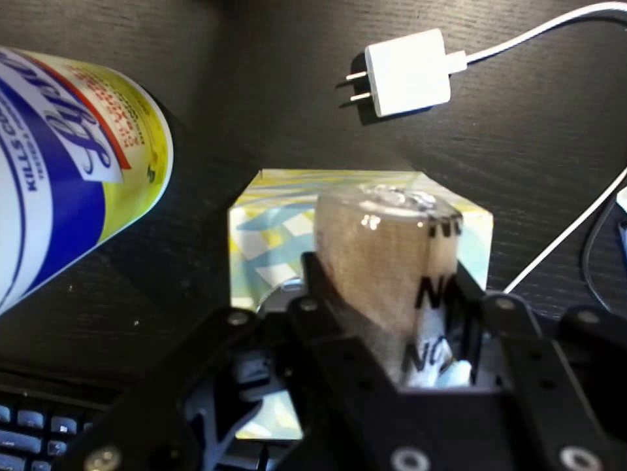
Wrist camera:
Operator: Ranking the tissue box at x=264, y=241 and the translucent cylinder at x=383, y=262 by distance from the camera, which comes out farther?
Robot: The tissue box
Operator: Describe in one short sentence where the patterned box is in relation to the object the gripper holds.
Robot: The patterned box is underneath the held object.
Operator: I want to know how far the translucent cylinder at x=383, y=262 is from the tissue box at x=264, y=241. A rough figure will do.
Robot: 7 centimeters
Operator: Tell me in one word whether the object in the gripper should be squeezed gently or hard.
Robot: Gently
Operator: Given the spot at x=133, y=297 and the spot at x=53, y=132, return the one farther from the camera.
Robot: The spot at x=133, y=297
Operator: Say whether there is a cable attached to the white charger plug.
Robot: Yes, a white cable.
